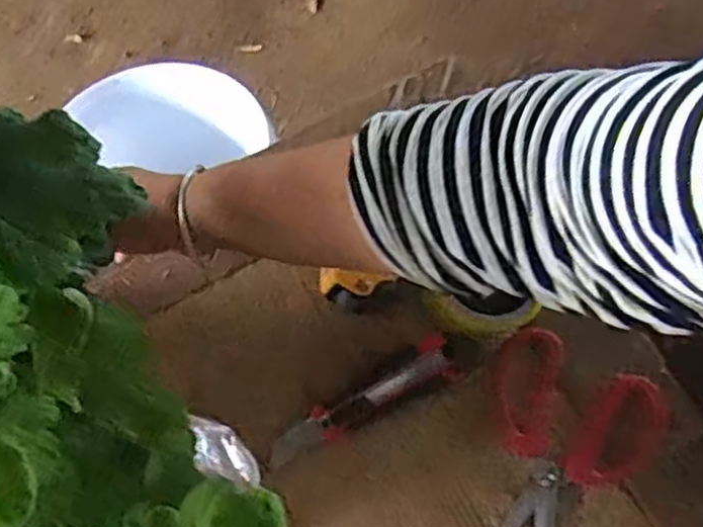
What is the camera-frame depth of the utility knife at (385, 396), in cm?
59.0
